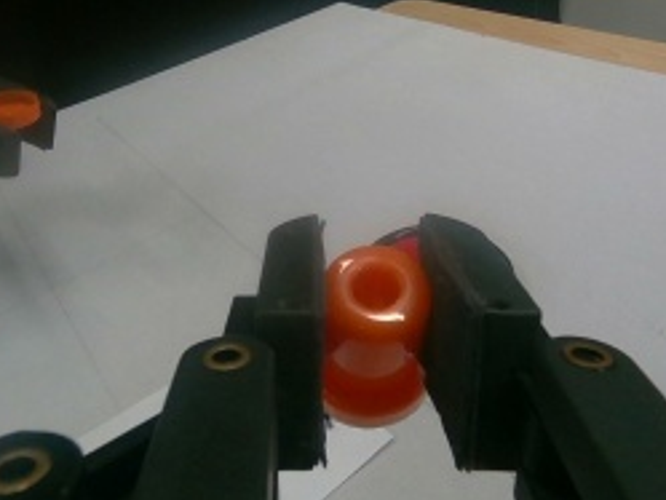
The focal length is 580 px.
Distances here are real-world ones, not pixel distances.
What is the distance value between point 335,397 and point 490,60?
0.413 metres

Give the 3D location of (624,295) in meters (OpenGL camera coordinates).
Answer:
(0.121, -0.019, -0.244)

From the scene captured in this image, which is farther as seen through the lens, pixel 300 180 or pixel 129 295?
pixel 300 180

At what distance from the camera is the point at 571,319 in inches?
9.38

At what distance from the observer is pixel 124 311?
283 mm

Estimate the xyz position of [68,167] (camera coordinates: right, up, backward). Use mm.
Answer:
(-190, 60, -411)

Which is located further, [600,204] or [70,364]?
[600,204]

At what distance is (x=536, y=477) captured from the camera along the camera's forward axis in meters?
0.074

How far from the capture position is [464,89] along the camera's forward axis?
415mm

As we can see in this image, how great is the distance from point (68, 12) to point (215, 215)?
41.8cm

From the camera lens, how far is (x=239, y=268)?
0.295m

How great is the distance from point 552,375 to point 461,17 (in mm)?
583

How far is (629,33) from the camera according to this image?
5.190ft

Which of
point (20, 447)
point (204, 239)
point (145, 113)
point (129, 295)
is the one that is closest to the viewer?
point (20, 447)

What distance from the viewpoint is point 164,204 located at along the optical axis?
0.355 meters

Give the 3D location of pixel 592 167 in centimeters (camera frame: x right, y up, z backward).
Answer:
(14.2, 4.5, -31.9)

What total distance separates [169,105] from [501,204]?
293mm

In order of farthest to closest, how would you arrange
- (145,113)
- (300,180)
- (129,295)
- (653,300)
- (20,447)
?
(145,113)
(300,180)
(129,295)
(653,300)
(20,447)

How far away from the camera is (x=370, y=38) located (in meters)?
0.520

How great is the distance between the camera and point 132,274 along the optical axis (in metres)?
0.306

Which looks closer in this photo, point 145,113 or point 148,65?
point 145,113

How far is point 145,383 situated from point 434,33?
40.0 centimetres

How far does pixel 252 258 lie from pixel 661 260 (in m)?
0.191
